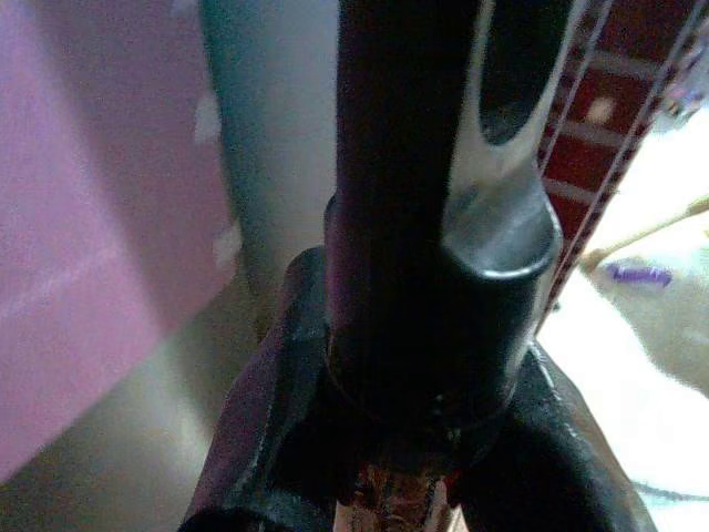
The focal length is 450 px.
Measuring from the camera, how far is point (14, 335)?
33.1 centimetres

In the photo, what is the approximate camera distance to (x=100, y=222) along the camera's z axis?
36.7 centimetres

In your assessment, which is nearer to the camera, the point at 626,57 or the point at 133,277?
the point at 626,57

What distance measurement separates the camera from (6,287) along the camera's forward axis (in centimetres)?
31.3

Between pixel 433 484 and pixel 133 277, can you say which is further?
pixel 133 277

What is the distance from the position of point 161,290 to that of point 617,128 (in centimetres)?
42.6

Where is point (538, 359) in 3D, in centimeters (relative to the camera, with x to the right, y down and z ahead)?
(2.6, 1.4, 6.6)

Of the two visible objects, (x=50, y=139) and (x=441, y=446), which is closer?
(x=441, y=446)

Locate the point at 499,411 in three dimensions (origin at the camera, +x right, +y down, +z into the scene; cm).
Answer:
(1.9, 1.9, 6.0)

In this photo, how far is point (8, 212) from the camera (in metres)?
0.296

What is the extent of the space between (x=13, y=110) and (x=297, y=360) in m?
0.317

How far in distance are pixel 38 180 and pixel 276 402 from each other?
334mm

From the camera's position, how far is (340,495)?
0.220 feet

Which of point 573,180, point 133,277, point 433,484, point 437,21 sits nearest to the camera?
point 437,21

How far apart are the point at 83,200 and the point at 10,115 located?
3.16 inches

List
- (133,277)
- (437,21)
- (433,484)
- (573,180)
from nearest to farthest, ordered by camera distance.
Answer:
(437,21), (433,484), (573,180), (133,277)

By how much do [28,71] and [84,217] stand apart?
0.112m

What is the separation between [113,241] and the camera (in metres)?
0.387

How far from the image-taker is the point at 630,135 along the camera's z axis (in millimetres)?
268

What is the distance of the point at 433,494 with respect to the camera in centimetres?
6.7

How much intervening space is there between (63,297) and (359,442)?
1.243ft

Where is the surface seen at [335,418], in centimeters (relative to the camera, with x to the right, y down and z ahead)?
(-0.3, 2.1, 6.2)

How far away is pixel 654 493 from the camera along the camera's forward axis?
2.626 feet
